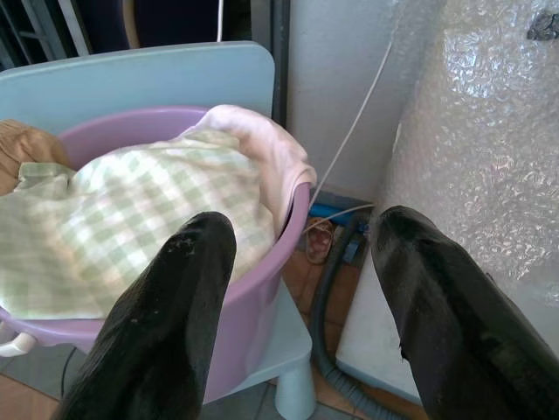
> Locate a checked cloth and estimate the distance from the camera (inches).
(131, 227), 12in
